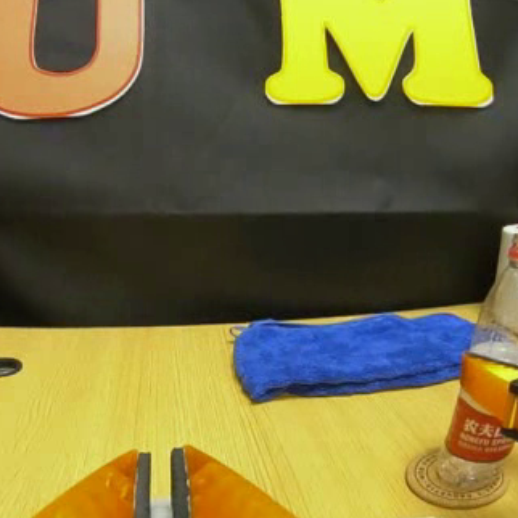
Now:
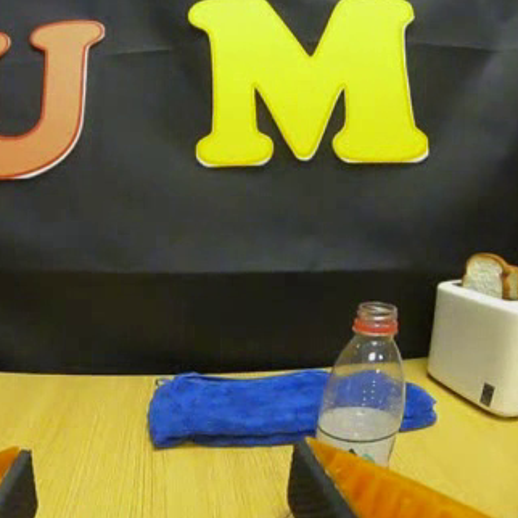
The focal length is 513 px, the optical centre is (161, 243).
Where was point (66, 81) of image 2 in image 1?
[122, 15]
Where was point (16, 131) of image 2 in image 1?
[68, 66]
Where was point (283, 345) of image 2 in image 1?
[354, 287]
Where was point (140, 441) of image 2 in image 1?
[233, 395]
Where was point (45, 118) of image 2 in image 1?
[101, 52]
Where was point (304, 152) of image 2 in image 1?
[375, 92]
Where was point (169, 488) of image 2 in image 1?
[284, 444]
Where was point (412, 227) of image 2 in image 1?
[478, 171]
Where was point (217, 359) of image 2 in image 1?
[286, 304]
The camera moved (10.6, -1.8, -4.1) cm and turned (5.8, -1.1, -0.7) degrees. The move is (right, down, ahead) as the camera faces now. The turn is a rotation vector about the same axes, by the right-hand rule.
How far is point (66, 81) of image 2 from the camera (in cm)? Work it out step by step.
Same point in image 1: (122, 15)
Lens distortion: too large to triangulate
Estimated depth ≈ 74.5 cm
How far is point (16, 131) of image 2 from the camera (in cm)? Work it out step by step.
Same point in image 1: (68, 66)
Lens distortion: too large to triangulate
Estimated depth ≈ 75.0 cm
